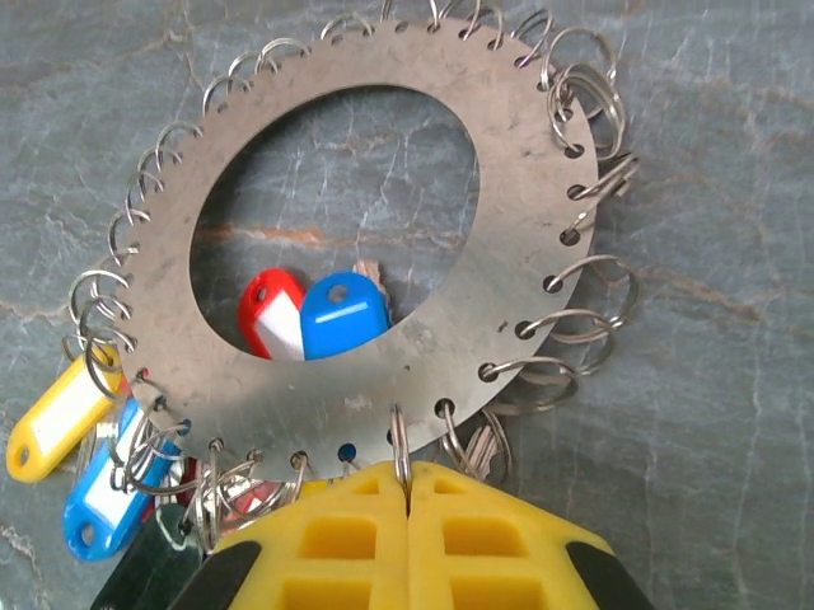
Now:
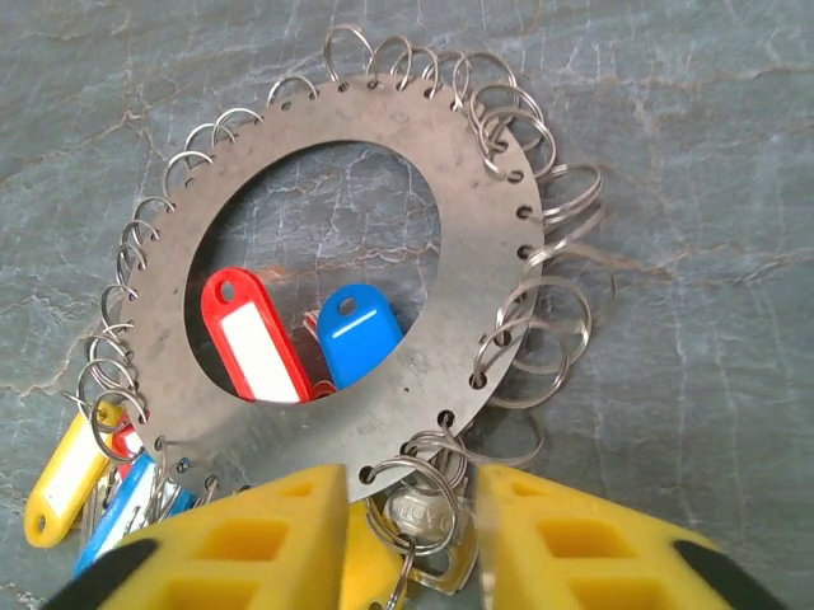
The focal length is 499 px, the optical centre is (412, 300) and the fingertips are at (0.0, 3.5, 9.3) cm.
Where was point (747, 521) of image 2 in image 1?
[805, 602]
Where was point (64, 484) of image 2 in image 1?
[57, 421]
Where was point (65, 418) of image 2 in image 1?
[68, 353]
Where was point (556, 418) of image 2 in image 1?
[604, 450]
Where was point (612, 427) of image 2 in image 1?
[666, 471]
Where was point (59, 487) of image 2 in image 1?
[50, 422]
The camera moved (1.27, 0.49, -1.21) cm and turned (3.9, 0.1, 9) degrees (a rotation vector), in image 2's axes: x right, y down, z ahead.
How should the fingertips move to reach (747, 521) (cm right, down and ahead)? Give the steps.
Match in image 1: (805, 602)
Lens distortion: small
Corrected for the turn = (805, 602) rotated by (-3.9, -0.1, -9) degrees = (866, 581)
Parallax in x = 866 - 747 = 119 px
Pixels from centre = 866 - 412 = 454 px
Depth = (focal length × move right - pixels from centre × move ahead) / parallax = (499 × 1.27 - 454 × (-1.21)) / 119 = (633.73 - (-549.34)) / 119 = 1183.07 / 119 = 9.9 cm
Right of the camera ≈ 6.8 cm
Down from the camera ≈ 4.5 cm
From the fingertips = (right, down, depth) - fingertips = (6.8, 4.5, 9.9) - (0.0, 3.5, 9.3) = (6.8, 1.0, 0.6) cm
Would the fingertips close on that exact spot? no
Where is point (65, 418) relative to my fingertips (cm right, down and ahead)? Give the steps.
Match in image 1: (68, 353)
Lens distortion: small
Corrected for the turn = (68, 353) rotated by (-3.9, -0.1, -9) degrees = (78, 442)
Parallax in y = 442 - 418 = 24 px
Pixels from centre = 442 - 300 = 142 px
Depth = (focal length × move down - pixels from centre × move ahead) / parallax = (499 × 0.49 - 142 × (-1.21)) / 24 = (244.51 - (-171.82)) / 24 = 416.33 / 24 = 17.3 cm
Right of the camera ≈ -12.2 cm
Down from the camera ≈ 4.2 cm
From the fingertips = (right, down, depth) - fingertips = (-12.2, 4.2, 17.3) - (0.0, 3.5, 9.3) = (-12.2, 0.7, 8.0) cm
Would the fingertips close on that exact spot? no
